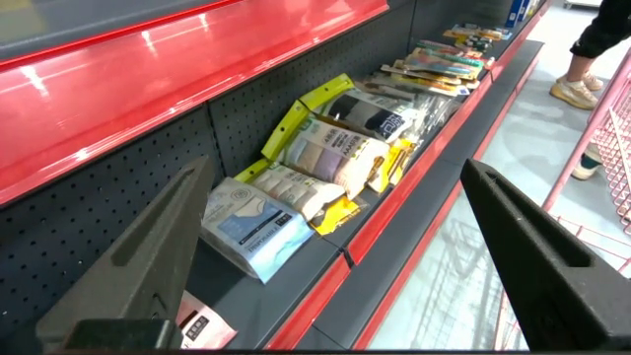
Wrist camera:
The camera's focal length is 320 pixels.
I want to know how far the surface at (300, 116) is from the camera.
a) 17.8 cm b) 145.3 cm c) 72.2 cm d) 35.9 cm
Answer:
c
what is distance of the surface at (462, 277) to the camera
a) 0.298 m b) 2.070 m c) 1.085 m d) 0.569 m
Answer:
c
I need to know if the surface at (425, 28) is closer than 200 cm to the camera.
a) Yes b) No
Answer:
a
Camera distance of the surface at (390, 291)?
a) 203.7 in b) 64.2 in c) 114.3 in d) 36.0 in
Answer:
d
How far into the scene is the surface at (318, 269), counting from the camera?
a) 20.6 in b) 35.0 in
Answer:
a
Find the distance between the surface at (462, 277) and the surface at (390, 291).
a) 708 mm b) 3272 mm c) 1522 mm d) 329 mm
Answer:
d
